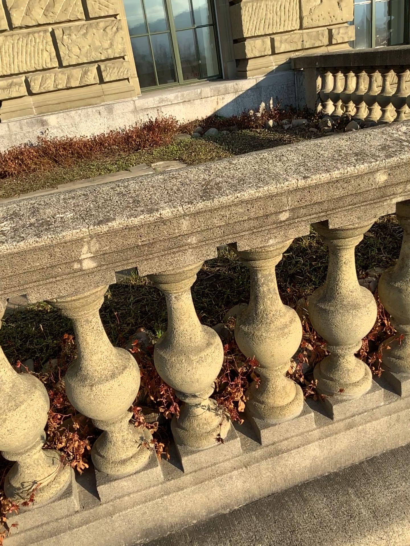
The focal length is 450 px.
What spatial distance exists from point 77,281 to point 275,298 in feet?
1.86

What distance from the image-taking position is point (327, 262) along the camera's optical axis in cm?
135

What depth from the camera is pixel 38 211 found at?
1008mm

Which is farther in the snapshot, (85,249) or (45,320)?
(45,320)

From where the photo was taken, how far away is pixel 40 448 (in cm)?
130

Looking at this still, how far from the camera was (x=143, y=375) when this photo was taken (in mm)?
1568

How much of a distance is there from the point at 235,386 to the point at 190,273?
1.57 feet

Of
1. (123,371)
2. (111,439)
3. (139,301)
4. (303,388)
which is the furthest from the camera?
(139,301)

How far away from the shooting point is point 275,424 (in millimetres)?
1434

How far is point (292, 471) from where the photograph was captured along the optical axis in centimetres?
148

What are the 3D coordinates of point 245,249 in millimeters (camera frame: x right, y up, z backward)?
(108, 46, -1180)

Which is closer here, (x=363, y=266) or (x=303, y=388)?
(x=303, y=388)

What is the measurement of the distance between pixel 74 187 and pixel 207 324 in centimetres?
106

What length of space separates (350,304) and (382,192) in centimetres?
39

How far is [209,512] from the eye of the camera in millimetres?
1440

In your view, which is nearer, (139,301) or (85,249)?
(85,249)

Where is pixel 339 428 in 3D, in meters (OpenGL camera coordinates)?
(0.44, -0.53, -1.49)

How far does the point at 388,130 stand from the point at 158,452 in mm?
1146

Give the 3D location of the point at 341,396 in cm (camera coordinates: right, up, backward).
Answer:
(45, -42, -148)

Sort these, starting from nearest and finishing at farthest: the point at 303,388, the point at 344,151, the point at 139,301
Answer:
the point at 344,151
the point at 303,388
the point at 139,301

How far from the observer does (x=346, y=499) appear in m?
1.44

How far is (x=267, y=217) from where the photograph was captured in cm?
108

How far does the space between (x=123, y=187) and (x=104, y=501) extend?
92 cm
